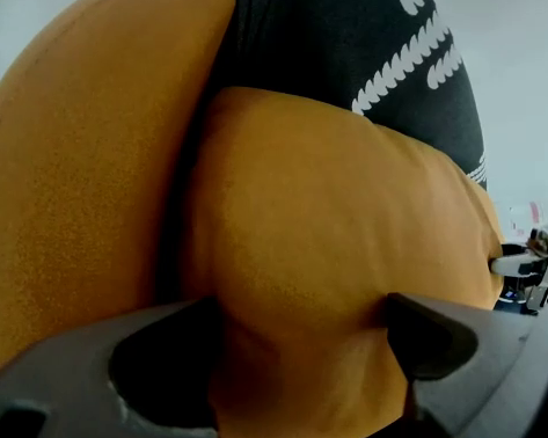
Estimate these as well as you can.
ok so pixel (225, 334) and pixel (414, 106), which one is further away from the camera in this shot
pixel (414, 106)

Pick the nearer of pixel (373, 117) and pixel (300, 321).
pixel (300, 321)

Tell me the distance from the viewpoint to pixel (338, 77).
about 0.180 meters

